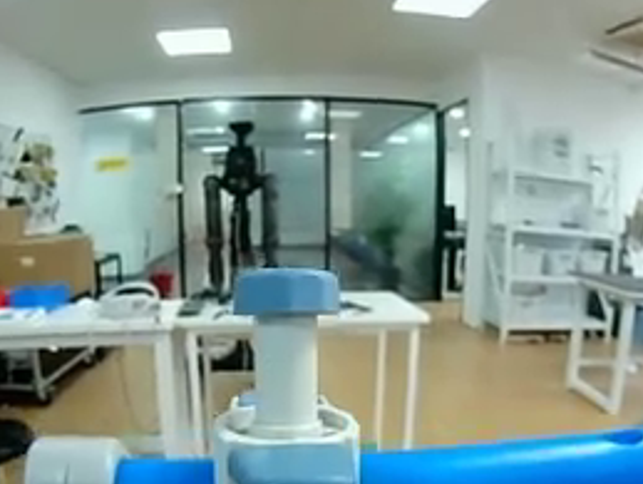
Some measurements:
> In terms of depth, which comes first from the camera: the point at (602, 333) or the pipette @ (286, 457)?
Pretty sure it's the pipette @ (286, 457).
